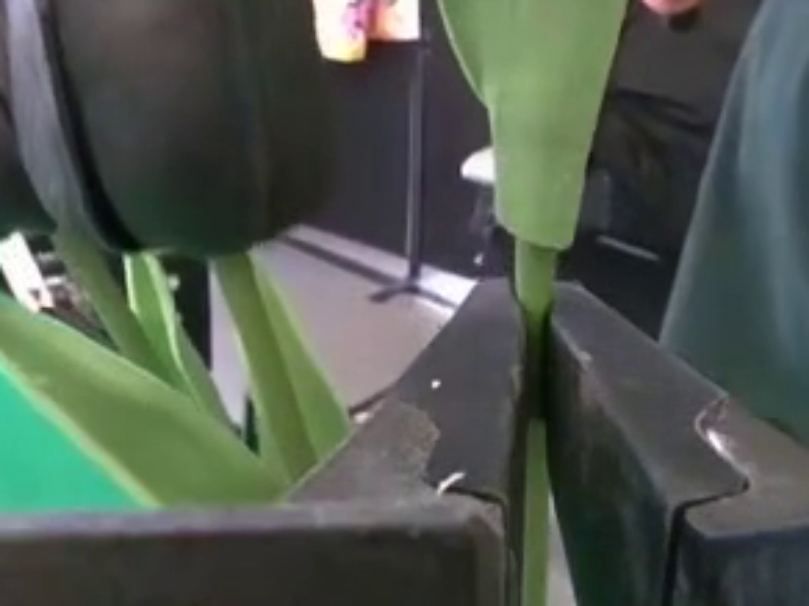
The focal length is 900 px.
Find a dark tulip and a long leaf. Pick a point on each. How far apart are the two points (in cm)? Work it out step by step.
Dark tulip: at (167, 65), depth ≈ 8.7 cm
Long leaf: at (173, 455), depth ≈ 11.5 cm
Difference in the image plane ≈ 4.7 cm
Depth difference = 11.5 - 8.7 = 2.8 cm
Distance = √(difference in the image plane² + depth difference²) = √(4.7² + 2.8²) = 5.5 cm
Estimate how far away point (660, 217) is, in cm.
152.7
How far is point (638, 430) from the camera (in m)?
0.068
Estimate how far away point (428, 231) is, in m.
2.859
